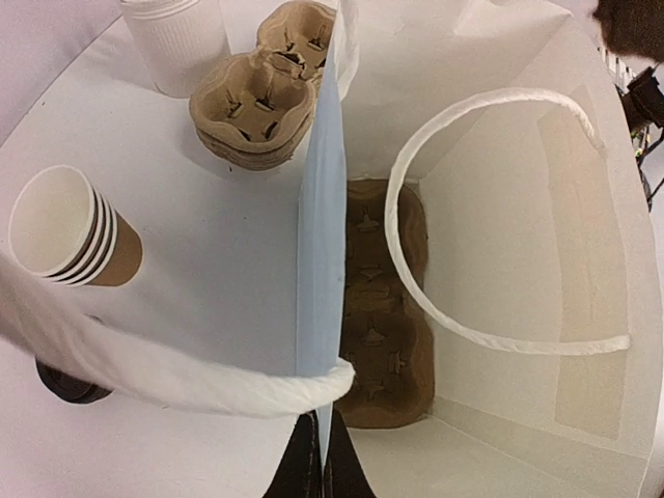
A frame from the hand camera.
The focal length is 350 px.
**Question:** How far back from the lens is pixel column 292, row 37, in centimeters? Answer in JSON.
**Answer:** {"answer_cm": 36.5}

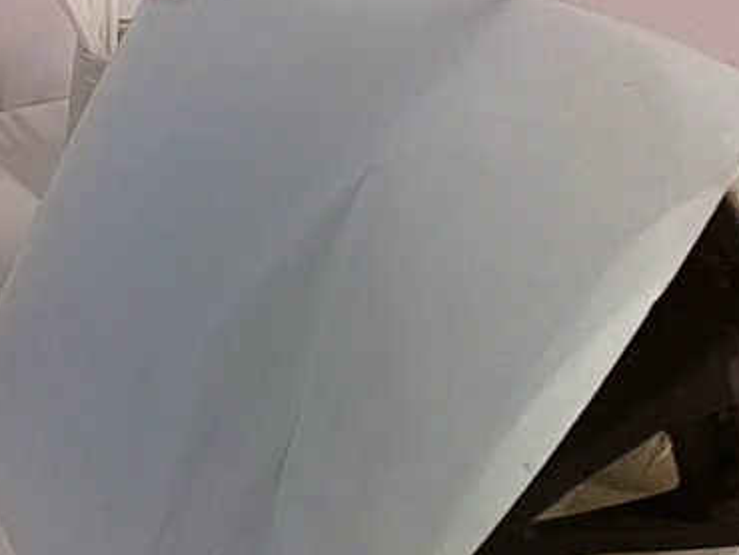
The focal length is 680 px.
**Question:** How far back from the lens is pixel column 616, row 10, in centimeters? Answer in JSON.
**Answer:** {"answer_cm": 72.3}

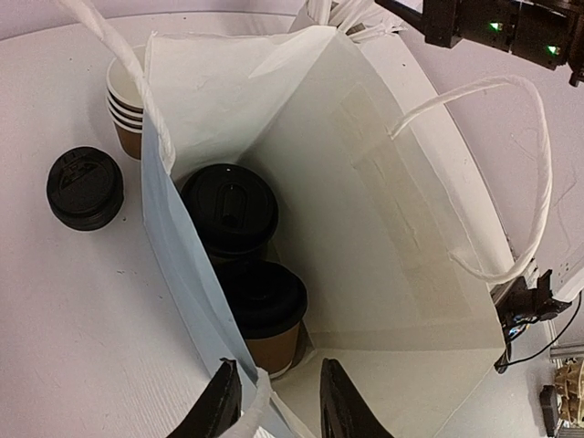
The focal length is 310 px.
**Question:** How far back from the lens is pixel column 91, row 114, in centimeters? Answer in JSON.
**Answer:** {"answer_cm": 34.9}

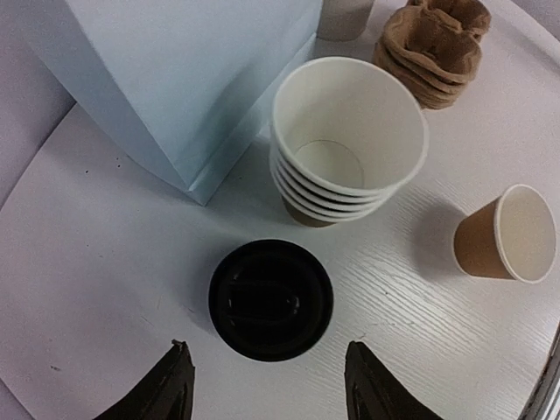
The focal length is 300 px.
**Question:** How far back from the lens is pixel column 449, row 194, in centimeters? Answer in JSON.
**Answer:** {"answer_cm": 28.6}

